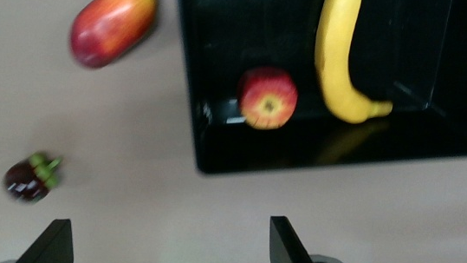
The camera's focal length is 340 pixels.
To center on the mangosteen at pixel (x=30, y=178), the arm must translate left.
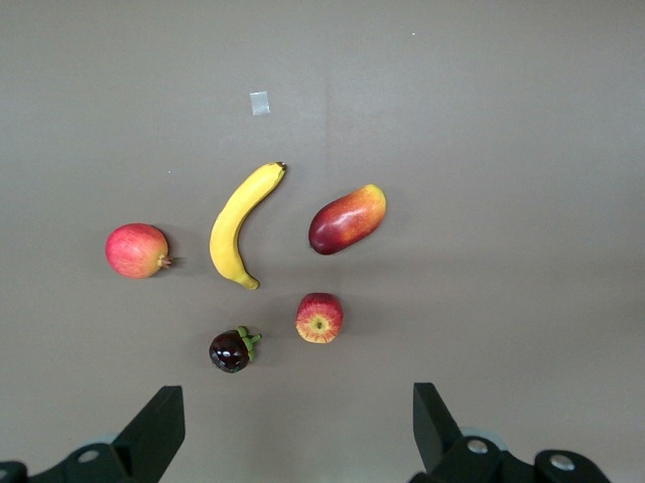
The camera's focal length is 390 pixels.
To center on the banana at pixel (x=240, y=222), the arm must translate left.
